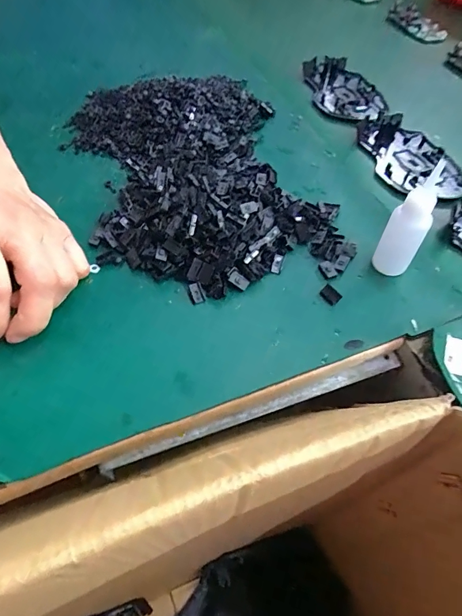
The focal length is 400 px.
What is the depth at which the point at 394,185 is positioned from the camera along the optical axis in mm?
340

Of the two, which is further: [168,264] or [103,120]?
[103,120]

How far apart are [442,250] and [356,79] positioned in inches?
9.69

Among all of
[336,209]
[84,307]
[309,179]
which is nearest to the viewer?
[84,307]

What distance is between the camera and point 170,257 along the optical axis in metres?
0.27

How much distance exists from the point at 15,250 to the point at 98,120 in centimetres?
20.3

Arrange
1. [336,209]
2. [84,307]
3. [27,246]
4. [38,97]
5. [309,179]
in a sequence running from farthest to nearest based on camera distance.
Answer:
[38,97]
[309,179]
[336,209]
[84,307]
[27,246]

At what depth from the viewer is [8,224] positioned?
8.99 inches

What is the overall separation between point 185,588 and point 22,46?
0.98 meters

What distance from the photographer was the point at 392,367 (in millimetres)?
256

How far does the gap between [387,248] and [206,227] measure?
12.1 cm

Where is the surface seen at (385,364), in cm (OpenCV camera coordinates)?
(9.9, 3.6, 25.5)

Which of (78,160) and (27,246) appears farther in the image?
(78,160)

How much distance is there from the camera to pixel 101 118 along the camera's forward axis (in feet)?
1.21

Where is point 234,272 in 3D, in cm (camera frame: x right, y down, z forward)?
(0.2, -2.3, 26.2)

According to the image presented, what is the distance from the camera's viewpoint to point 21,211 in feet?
0.80

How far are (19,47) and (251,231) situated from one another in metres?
0.83

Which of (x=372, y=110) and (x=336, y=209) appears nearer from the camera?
(x=336, y=209)

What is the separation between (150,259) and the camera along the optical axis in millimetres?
272

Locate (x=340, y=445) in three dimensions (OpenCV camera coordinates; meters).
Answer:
(0.044, 0.056, 0.161)

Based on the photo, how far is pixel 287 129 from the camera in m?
0.38

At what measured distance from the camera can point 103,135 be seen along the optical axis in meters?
0.36

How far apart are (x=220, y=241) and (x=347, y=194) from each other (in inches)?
5.00
